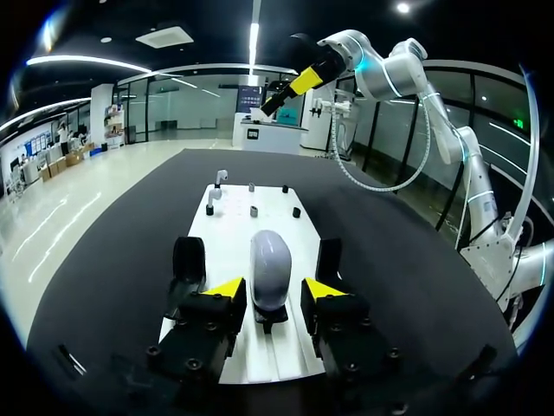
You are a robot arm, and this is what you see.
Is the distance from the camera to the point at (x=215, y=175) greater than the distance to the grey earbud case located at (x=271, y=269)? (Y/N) Y
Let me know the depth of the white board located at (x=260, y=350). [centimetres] 9.6
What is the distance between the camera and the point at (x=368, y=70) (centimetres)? 28.4
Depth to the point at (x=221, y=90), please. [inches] 154.8
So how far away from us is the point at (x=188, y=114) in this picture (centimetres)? 403.8
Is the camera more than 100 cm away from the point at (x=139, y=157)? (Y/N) Y
